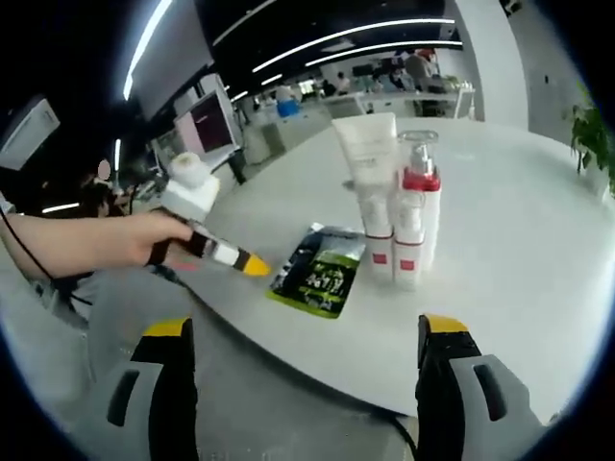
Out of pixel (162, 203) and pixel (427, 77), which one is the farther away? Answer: As for pixel (162, 203) and pixel (427, 77), the farther away is pixel (427, 77).
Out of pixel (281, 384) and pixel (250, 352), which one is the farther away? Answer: As for pixel (281, 384) and pixel (250, 352), the farther away is pixel (250, 352).
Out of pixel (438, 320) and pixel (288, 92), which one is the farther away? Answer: As for pixel (438, 320) and pixel (288, 92), the farther away is pixel (288, 92).
